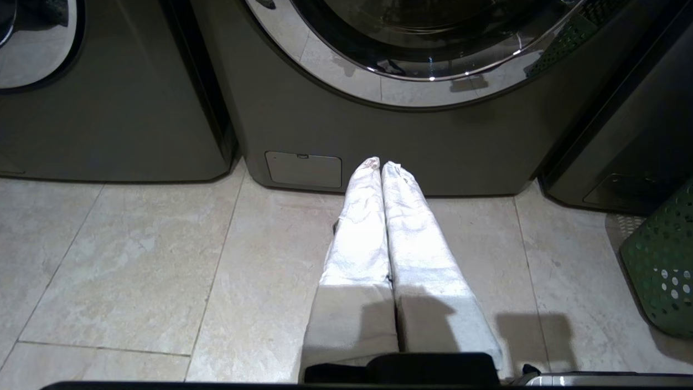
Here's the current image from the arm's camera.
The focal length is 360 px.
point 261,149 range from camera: 0.745m.
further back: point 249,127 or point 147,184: Point 147,184.
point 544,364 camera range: 0.662m.
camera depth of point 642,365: 0.662m.
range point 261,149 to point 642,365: 0.826m.
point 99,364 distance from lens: 0.664m.
